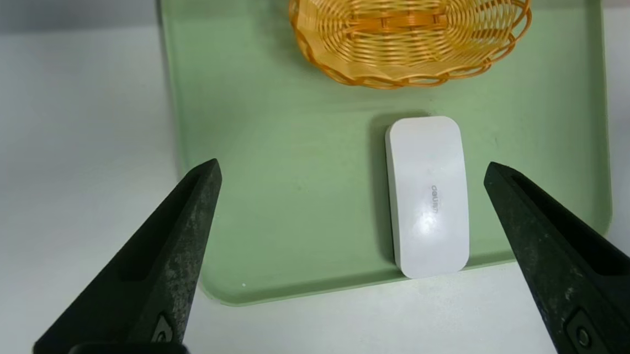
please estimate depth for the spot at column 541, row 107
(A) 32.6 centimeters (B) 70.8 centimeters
(A)
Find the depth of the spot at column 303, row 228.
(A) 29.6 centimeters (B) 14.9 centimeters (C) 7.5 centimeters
(A)
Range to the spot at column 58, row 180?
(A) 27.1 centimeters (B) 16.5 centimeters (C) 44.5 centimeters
(A)
